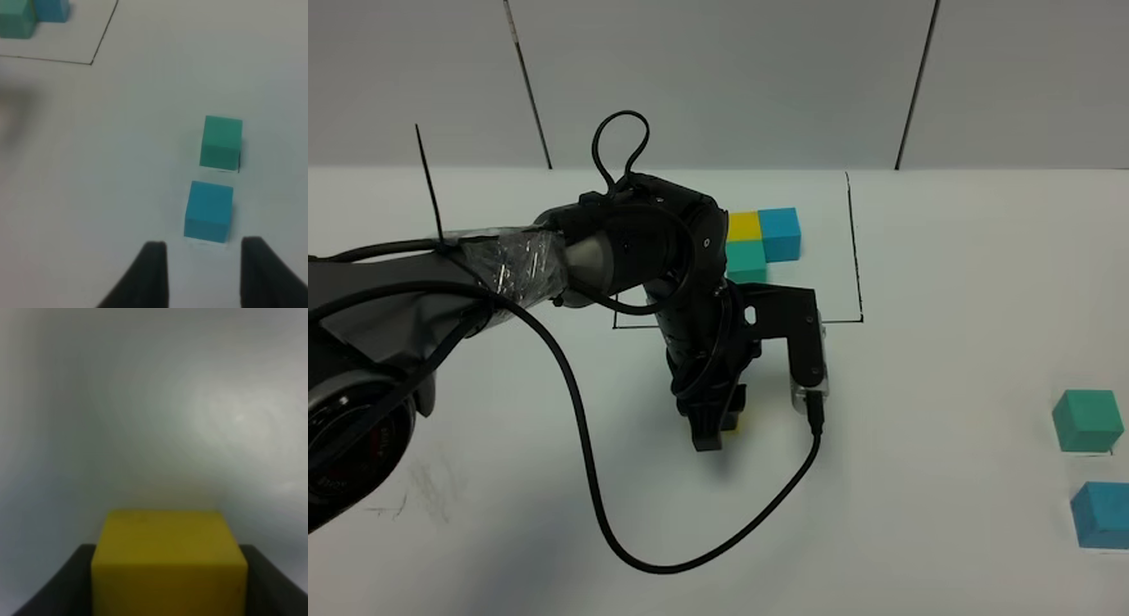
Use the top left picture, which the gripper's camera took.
the blue cube seen at <208, 210> camera depth - 14 inches
end effector approach offset of the teal-green cube seen at <221, 141> - 11 inches
the teal-green cube seen at <221, 141> left/right of gripper - right
the blue cube seen at <208, 210> lateral position vs fingertips - right: 1 inch
